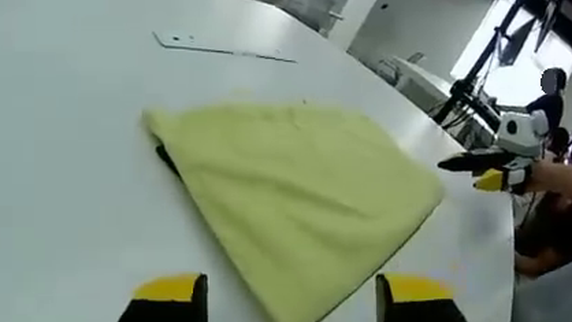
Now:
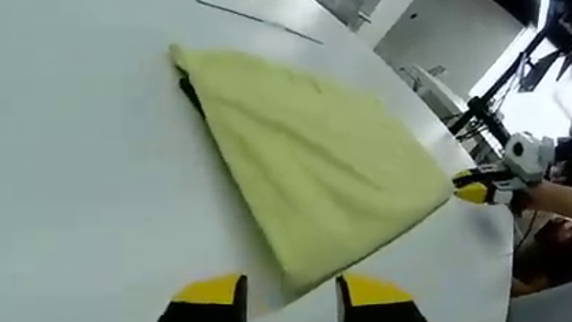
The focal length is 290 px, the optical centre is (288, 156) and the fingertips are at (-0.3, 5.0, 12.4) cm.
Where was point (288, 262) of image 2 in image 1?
[280, 316]
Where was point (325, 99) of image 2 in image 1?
[305, 132]
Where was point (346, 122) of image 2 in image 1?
[328, 150]
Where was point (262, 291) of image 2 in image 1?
out of view
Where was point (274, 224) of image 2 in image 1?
[263, 282]
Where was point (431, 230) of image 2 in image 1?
[425, 236]
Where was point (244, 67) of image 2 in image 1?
[220, 119]
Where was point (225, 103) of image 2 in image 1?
[205, 169]
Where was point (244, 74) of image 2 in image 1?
[220, 127]
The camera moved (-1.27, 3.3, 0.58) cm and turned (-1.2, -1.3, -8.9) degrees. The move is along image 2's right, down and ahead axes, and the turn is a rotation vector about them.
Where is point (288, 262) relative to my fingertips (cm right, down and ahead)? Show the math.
Same point in image 1: (280, 316)
Lens distortion: too large to triangulate
Depth by eye ≈ 14.8 cm
Right of the camera ≈ 0.0 cm
Down from the camera ≈ 5.7 cm
From the fingertips = (right, down, depth) - fingertips = (0.0, 5.7, 14.8) - (-0.3, 5.0, 12.4) = (0.3, 0.7, 2.4) cm
Would closing now pinch that exact spot? no
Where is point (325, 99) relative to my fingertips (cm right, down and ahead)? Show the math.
Same point in image 1: (305, 132)
Lens distortion: small
Without the rotation = (305, 132) rotated by (1.2, 1.3, 8.9) degrees = (316, 129)
Parallax in y = 129 - 99 = 30 px
Pixels from centre = 129 - 156 = -27 px
Depth = (focal length * move down - pixels from centre * move ahead) / parallax = (290 * 3.3 - (-27) * 0.58) / 30 = (957 - (-15.66)) / 30 = 972.66 / 30 = 32.4 cm
Right of the camera = (x - centre x) * depth / focal length = (325 - 288) * 32.4 / 290 = 4.1 cm
Down from the camera = (y - centre y) * depth / focal length = (99 - 156) * 32.4 / 290 = -6.4 cm
From the fingertips = (right, down, depth) - fingertips = (4.1, -6.4, 32.4) - (-0.3, 5.0, 12.4) = (4.4, -11.4, 20.0) cm
Would closing now pinch that exact spot? no
